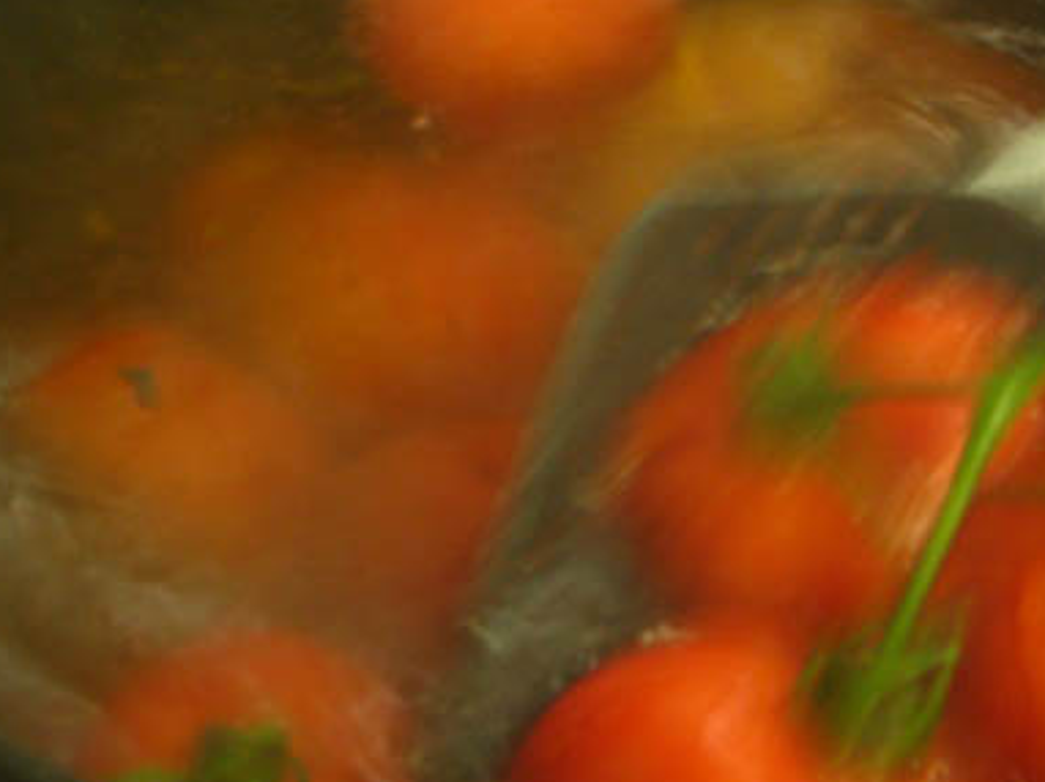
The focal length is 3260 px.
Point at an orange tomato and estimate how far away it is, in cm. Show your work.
Pixel: (373, 280)
Opposite edges: (176, 225), (559, 329)
Span in the image = √((559 - 176)² + (329 - 225)²) = 397 px
Real span ≈ 6.7 cm
Depth = focal length × real span / span in the image = 3260 × 6.7 / 397 = 55.0 cm
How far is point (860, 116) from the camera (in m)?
0.594
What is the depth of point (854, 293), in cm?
51.0
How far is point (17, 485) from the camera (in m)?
0.512
